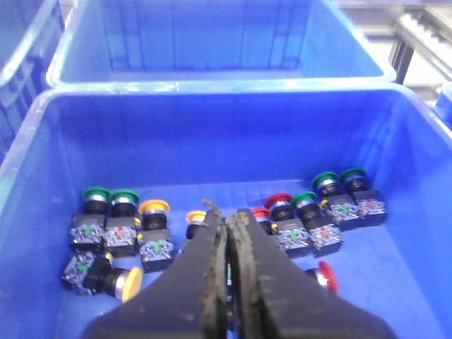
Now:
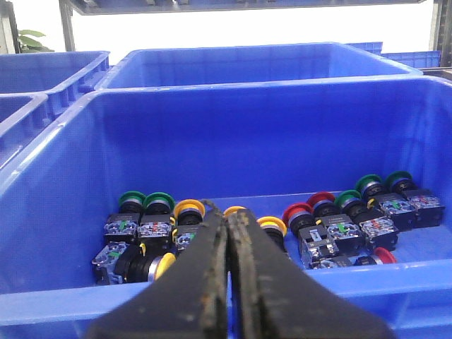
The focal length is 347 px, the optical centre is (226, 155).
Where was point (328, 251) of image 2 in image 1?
hidden
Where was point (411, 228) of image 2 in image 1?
[355, 227]
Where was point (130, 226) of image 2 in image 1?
[96, 231]
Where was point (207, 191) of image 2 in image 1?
[173, 181]
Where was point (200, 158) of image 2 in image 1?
[166, 154]
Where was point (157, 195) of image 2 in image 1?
[121, 192]
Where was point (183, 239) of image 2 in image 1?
[148, 248]
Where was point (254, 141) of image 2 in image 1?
[221, 140]
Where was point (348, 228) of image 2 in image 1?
[299, 235]
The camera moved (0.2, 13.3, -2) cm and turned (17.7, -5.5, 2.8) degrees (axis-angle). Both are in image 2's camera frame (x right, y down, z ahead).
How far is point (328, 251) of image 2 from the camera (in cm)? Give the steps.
Match in image 1: hidden, so can't triangulate
Estimated depth ≈ 34.9 cm
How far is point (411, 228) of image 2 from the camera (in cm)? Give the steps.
Match in image 1: (355, 227)
Lens distortion: small
With the camera's turn undone = (355, 227) rotated by (-17.7, 5.5, -2.8) degrees = (421, 348)
Shift in y = 348 - 228 = 120 px
Pixels from centre = 348 - 155 = 193 px
Depth = (focal length · move down - pixels from centre · move ahead) / shift = (347 · 13.3 - 193 · (-2)) / 120 = (4615.1 - (-386)) / 120 = 5001.1 / 120 = 41.7 cm
